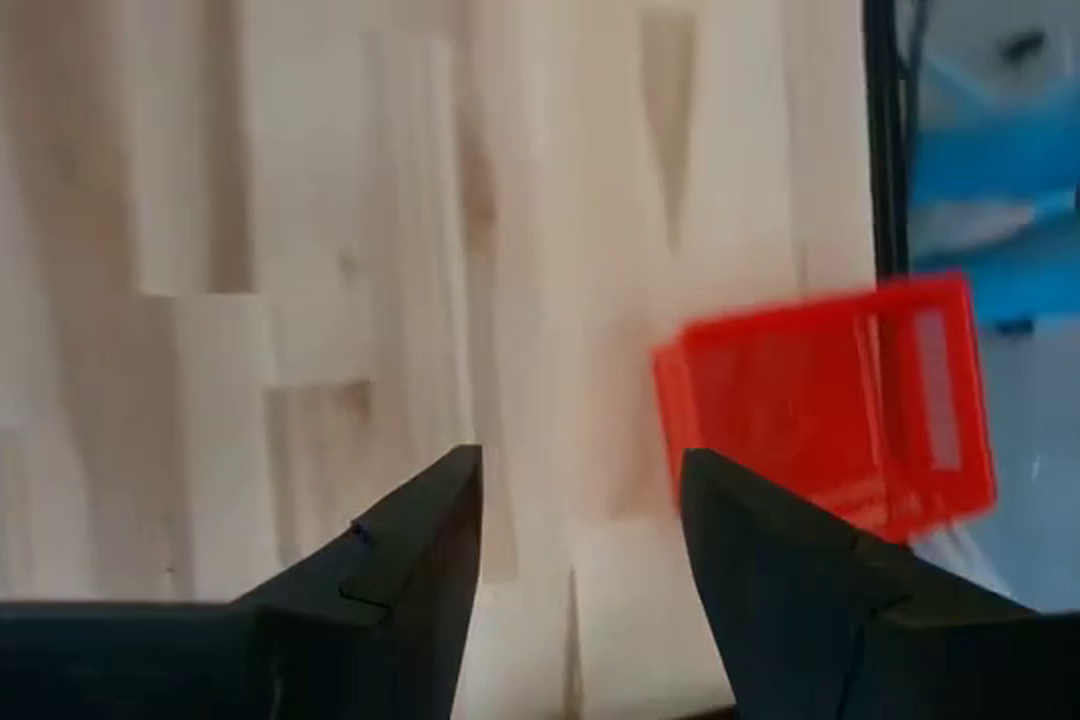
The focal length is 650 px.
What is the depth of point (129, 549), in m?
0.256
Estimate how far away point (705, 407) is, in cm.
31.8
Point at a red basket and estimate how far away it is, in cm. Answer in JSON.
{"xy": [825, 389], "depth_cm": 33.3}
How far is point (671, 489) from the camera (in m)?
0.326
